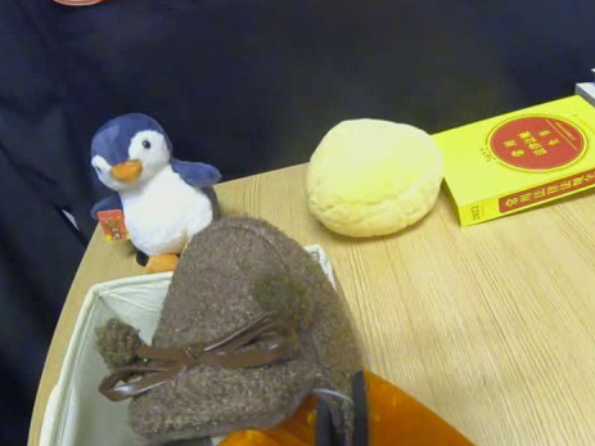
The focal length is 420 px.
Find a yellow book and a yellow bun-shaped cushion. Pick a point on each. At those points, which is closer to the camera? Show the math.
Yellow book: at (553, 148), depth ~ 49.4 cm
Yellow bun-shaped cushion: at (375, 161), depth ~ 44.2 cm
Compare the depths: 44.2 < 49.4
Answer: yellow bun-shaped cushion
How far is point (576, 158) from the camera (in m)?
0.468
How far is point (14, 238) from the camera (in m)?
0.664
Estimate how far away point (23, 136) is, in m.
0.650
